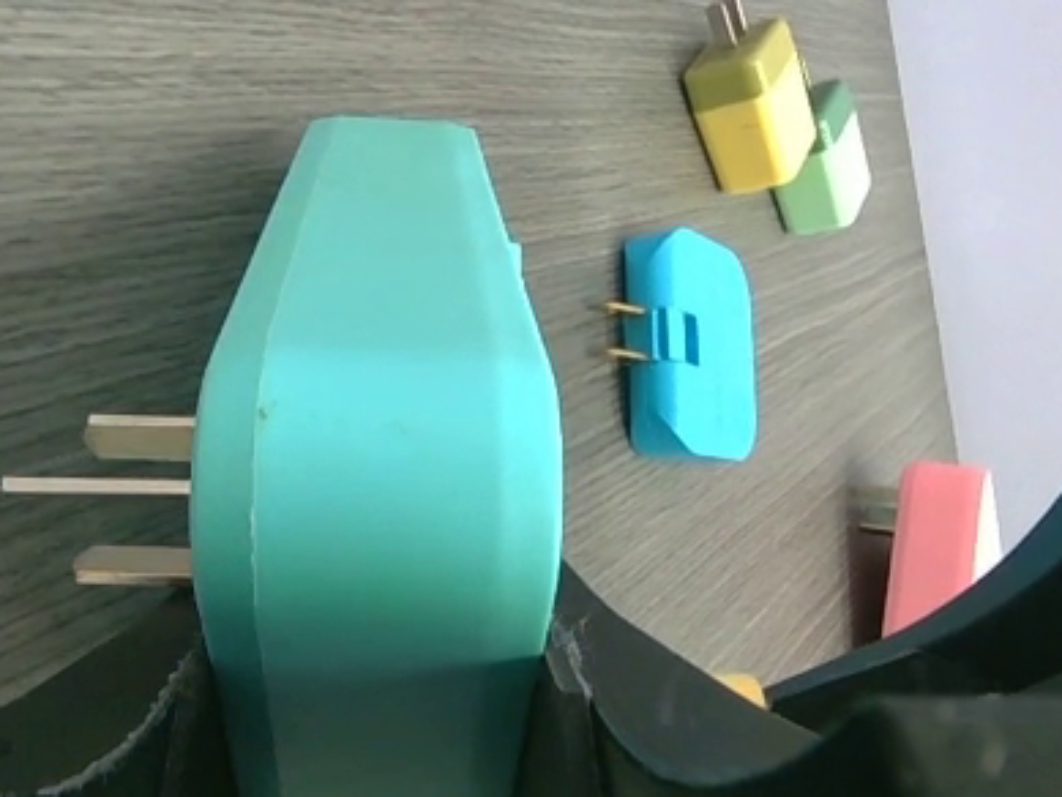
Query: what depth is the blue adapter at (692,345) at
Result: 29.9 cm.
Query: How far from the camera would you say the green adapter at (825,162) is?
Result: 37.7 cm.
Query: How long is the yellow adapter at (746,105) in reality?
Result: 6.1 cm.
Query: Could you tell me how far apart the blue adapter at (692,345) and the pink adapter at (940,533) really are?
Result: 17.4 cm.
